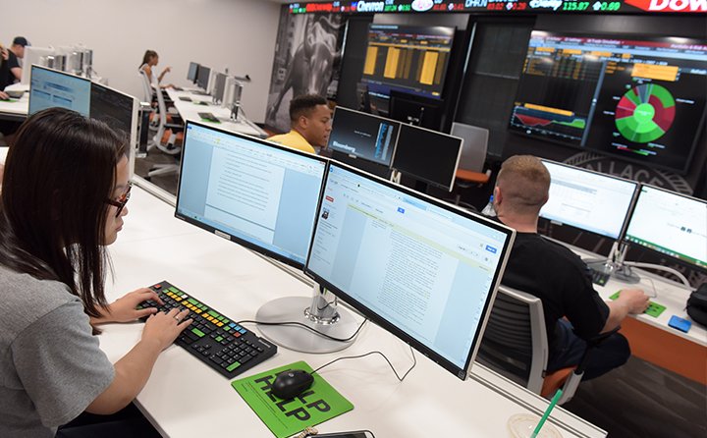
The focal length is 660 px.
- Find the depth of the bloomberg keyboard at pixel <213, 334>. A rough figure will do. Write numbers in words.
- one hundred seventy-six centimetres
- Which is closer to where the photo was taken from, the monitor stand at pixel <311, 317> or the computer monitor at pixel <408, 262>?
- the computer monitor
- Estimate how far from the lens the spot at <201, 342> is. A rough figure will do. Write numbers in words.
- one hundred seventy-three centimetres
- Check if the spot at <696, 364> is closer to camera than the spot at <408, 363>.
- no
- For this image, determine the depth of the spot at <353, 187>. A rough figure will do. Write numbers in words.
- one hundred seventy-five centimetres
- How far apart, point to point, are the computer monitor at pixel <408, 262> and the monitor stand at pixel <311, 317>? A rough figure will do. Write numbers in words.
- forty-four centimetres
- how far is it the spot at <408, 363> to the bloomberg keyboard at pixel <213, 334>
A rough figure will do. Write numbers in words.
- fifty-four centimetres
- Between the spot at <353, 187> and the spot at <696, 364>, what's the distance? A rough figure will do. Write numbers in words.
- one hundred seventy-nine centimetres
